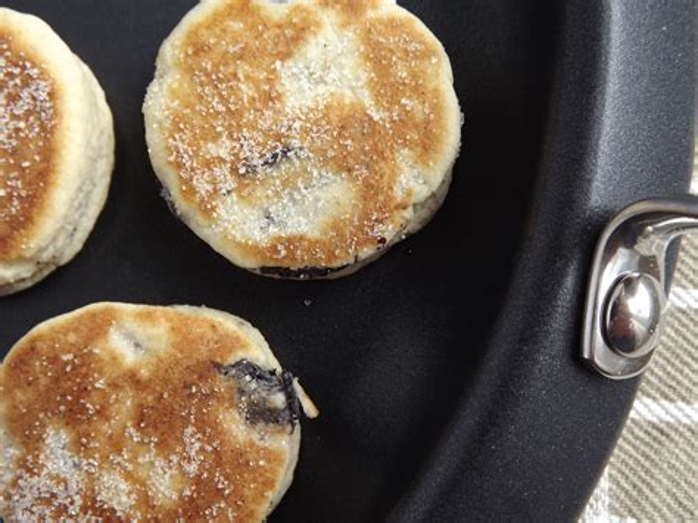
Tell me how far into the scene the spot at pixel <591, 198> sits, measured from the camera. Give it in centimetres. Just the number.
28.3

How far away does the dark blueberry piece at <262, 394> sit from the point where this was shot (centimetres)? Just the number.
30.7

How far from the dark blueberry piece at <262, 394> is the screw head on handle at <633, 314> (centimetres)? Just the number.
8.1

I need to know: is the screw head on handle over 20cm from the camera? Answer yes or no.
yes

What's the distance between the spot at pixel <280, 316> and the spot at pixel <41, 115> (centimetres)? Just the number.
6.9

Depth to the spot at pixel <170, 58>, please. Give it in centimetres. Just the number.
31.2

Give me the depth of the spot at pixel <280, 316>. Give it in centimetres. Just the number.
32.4

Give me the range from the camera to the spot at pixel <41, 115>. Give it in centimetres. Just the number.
30.7

